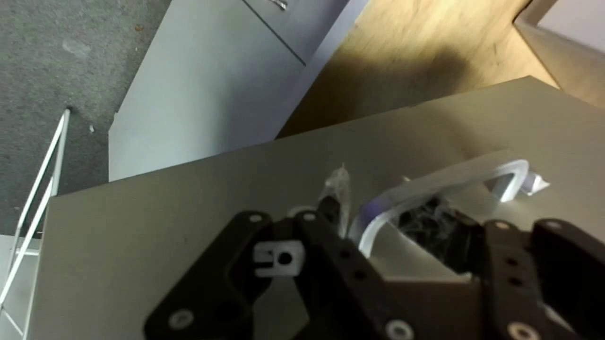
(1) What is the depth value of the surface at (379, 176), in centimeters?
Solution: 18.6 centimeters
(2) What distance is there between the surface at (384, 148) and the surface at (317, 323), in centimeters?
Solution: 13.9 centimeters
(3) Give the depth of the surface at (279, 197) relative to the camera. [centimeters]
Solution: 18.3 centimeters
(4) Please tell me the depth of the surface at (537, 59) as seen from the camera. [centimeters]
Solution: 44.4 centimeters
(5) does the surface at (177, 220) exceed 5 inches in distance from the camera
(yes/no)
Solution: yes
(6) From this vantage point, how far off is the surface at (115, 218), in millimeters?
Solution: 174 millimeters
